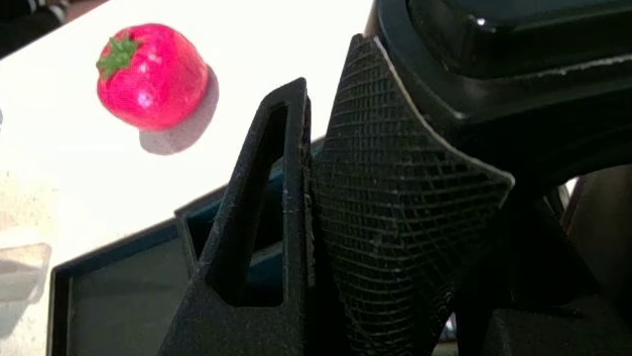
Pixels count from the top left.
camera proximity the spot at (220, 151) vs the spot at (479, 189):
the spot at (479, 189)
nearest to cam (the spot at (115, 155)|the spot at (498, 170)):
the spot at (498, 170)
measured depth of the spot at (492, 110):
0.074 meters
camera range to the spot at (24, 331):
0.499 meters
Euclidean the spot at (498, 170)–the spot at (24, 331):
0.500 meters
the spot at (190, 66) z-depth:
0.452 meters
the spot at (479, 189) to the spot at (492, 110) dist:
0.011 meters
